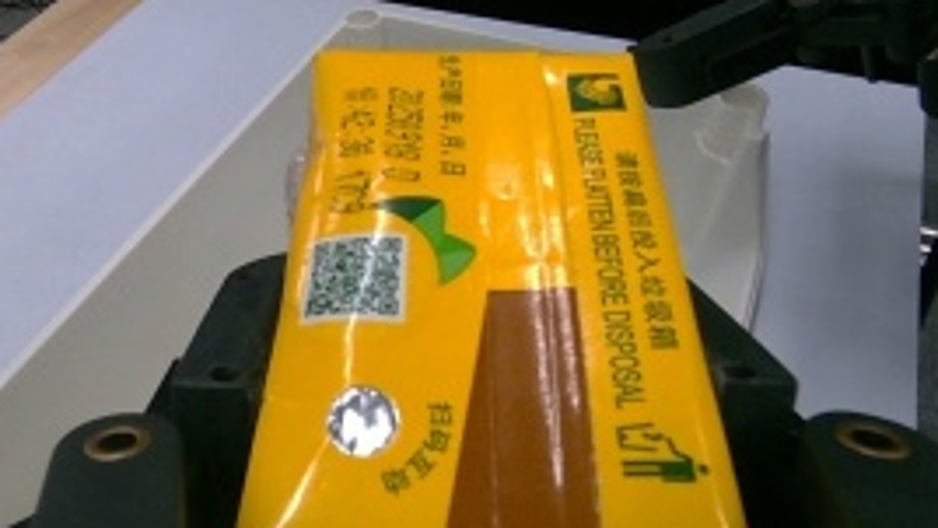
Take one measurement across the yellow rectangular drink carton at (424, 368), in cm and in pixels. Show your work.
Physical span ≈ 4.2 cm
Opposite edges: (267, 368), (705, 368)
Span in pixels = 705 − 267 = 438 px
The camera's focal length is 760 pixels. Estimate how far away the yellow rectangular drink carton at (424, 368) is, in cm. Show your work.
Depth = focal length × physical span / span in pixels = 760 × 4.2 / 438 = 7.3 cm
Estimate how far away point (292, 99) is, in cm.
33.6
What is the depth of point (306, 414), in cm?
7.1
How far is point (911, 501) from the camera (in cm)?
6.1
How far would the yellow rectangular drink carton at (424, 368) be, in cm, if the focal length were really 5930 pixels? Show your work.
Depth = focal length × physical span / span in pixels = 5930 × 4.2 / 438 = 56.9 cm
